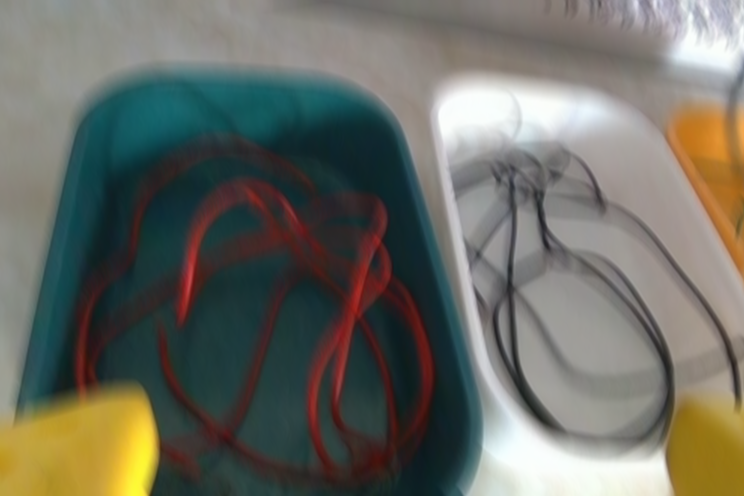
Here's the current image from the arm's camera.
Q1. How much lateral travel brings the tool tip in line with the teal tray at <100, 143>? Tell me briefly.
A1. About 15.5 centimeters left.

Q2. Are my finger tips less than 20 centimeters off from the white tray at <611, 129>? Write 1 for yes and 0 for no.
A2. 0

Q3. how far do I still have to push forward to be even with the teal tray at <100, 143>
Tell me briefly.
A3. Something like 20.7 centimeters.

